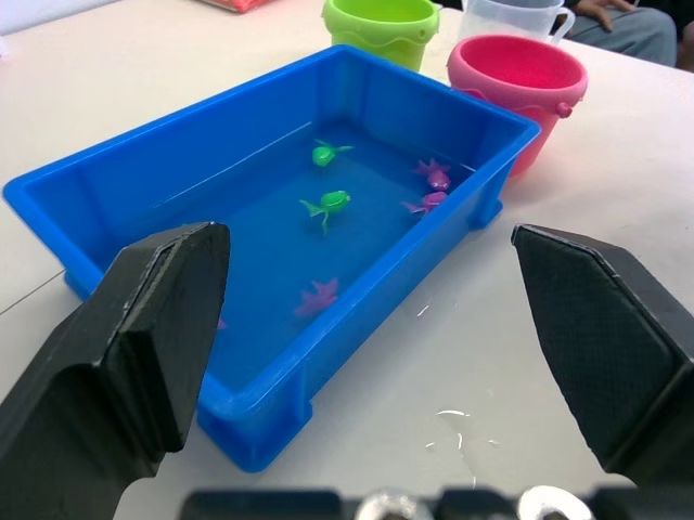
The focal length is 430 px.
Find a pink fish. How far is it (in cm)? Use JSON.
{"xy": [315, 303], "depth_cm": 26.3}
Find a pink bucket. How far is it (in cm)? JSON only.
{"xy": [526, 76], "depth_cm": 39.1}
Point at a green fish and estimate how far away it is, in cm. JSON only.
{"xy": [333, 200], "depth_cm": 30.7}
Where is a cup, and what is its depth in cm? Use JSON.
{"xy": [394, 29], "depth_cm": 40.7}
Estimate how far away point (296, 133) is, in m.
0.363
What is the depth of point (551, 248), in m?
0.084
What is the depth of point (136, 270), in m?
0.066
